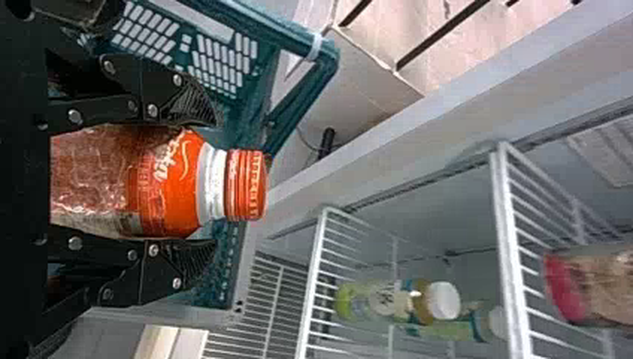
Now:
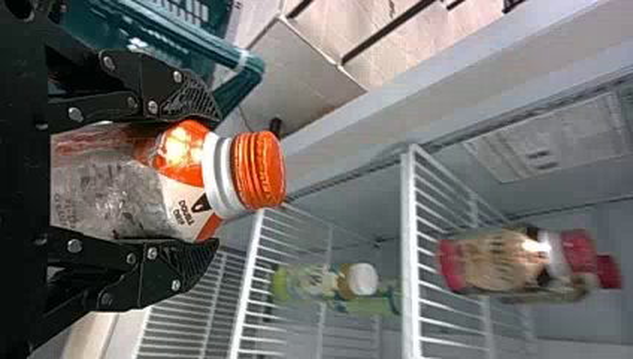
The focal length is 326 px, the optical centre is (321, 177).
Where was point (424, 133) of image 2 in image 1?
[513, 130]
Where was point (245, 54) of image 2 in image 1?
[319, 37]
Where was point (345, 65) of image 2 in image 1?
[400, 70]
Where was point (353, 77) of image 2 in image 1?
[409, 82]
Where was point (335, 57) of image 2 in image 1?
[389, 63]
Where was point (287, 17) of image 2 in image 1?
[339, 25]
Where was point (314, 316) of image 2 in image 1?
[381, 338]
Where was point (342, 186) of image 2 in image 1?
[412, 194]
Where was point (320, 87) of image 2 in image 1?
[374, 95]
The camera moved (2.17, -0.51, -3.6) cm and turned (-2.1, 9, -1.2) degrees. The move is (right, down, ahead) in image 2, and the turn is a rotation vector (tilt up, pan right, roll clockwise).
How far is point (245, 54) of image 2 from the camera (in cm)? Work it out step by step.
In image 1: (319, 37)
Lens distortion: small
Without the rotation = (319, 37) rotated by (2.1, -9, 1.2) degrees = (270, 20)
Disparity in y = 20 - 54 = -34 px
Pixels from centre = 20 - 177 = -157 px
Depth = (focal length * move down - pixels from centre * move ahead) / disparity = (326 * (-0.51) - (-157) * (-3.6)) / (-34) = (-166.26 - 565.2) / (-34) = -731.46 / (-34) = 21.5 cm
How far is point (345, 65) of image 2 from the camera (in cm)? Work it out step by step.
In image 1: (400, 70)
Lens distortion: small
Without the rotation = (400, 70) rotated by (2.1, -9, 1.2) degrees = (350, 61)
Disparity in x = 350 - 345 = 5 px, too small to triangulate
Depth ~ 134.0 cm
